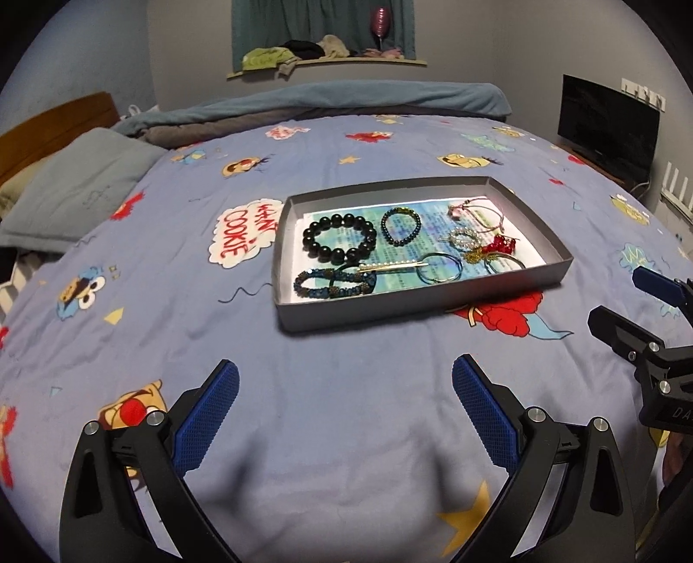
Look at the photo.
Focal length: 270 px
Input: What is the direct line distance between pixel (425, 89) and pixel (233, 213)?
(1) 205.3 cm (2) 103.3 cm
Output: (2)
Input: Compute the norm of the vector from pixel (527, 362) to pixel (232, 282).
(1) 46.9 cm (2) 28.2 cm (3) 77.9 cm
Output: (2)
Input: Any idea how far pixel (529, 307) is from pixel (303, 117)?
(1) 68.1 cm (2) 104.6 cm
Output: (2)
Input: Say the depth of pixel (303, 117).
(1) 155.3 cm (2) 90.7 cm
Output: (2)
